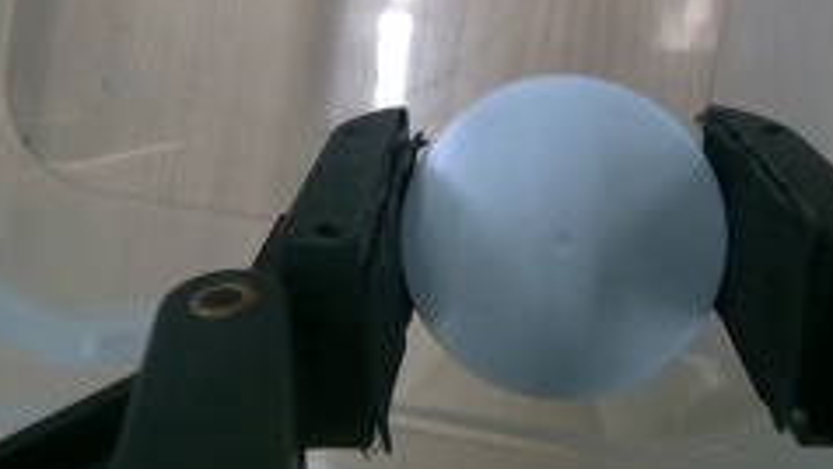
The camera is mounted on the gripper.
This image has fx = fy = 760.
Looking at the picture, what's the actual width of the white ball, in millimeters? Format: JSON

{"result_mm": 37}

